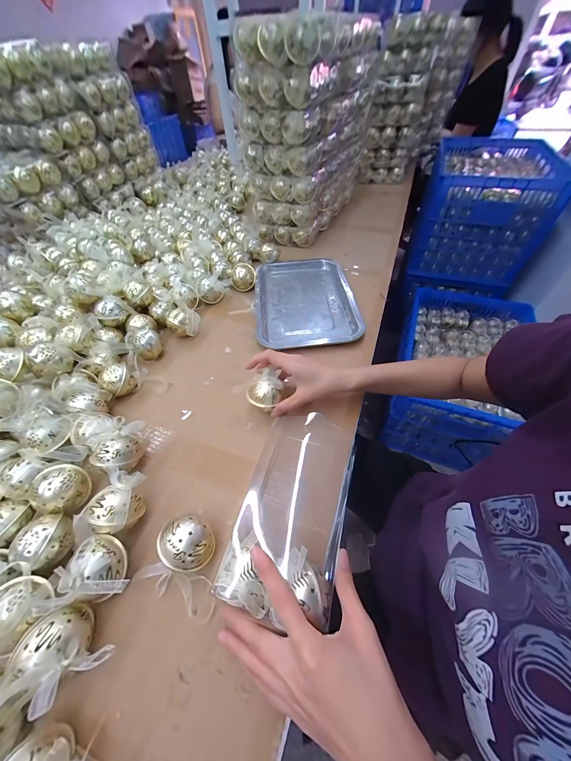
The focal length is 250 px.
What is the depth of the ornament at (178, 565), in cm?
26.9
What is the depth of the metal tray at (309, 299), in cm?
56.5
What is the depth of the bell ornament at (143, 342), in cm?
47.1
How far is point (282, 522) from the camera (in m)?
0.275
